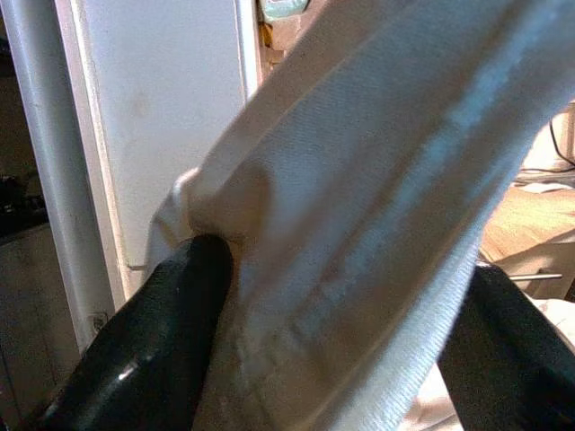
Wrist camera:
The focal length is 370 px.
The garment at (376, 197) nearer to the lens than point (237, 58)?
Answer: Yes
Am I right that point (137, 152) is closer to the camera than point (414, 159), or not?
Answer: No
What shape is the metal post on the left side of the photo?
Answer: It is long, straight and narrow, like a pole.
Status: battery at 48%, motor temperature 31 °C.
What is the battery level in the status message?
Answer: 48%
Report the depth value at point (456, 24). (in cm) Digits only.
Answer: 6
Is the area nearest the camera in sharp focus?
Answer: No, the area nearest the camera looks soft and blurry.
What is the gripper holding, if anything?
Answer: A pale grey cloth
